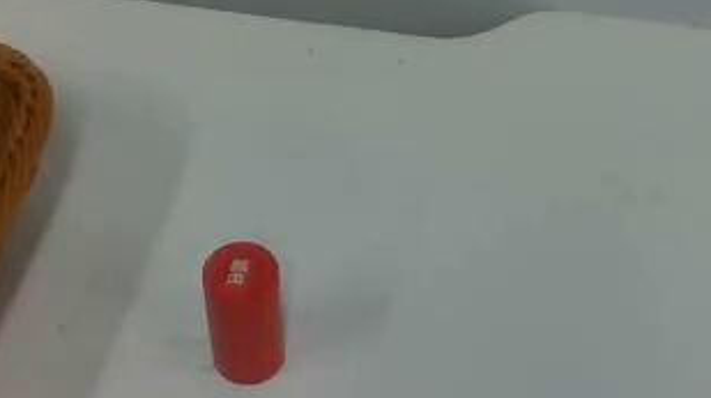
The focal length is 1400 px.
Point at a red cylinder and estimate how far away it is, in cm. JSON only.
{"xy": [242, 277], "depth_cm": 52.6}
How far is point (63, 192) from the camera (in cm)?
63.0
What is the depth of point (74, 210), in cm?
62.3
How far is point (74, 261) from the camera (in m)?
0.61
